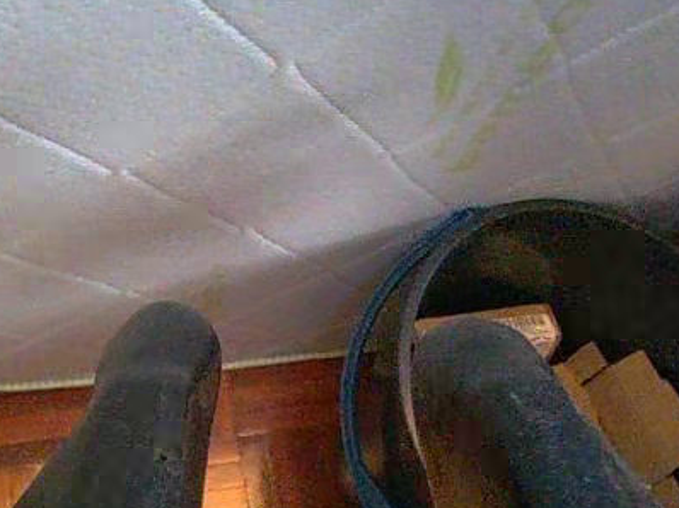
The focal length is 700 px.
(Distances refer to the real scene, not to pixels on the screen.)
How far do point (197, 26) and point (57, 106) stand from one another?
7.6cm

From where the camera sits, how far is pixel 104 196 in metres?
0.378

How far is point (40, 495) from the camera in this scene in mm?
60

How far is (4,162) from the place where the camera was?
33.4cm

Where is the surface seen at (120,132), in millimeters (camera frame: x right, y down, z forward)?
(-108, -59, 334)

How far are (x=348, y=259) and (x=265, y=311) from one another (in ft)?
0.313

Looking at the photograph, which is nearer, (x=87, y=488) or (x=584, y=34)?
(x=87, y=488)

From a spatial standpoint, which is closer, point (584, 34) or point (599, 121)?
point (584, 34)

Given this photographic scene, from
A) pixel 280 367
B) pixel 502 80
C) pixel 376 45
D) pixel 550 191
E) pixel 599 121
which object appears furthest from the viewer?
pixel 280 367

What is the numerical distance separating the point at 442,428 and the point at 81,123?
28.2 cm

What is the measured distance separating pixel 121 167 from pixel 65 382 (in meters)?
0.337

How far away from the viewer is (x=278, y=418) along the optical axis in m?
0.669

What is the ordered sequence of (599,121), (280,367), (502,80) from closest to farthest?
(502,80) < (599,121) < (280,367)

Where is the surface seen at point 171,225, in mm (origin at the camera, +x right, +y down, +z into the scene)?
(-104, -17, 421)

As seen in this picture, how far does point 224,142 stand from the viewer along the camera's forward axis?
0.361 m

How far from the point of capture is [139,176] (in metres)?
0.370

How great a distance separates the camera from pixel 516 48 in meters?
0.354

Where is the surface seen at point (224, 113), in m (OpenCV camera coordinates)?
(-0.058, -0.069, 0.342)

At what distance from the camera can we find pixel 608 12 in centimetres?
34.7

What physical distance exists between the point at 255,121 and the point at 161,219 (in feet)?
0.319

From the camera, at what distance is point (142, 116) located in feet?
1.078

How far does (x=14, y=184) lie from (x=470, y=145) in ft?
0.843

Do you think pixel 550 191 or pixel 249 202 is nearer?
pixel 249 202
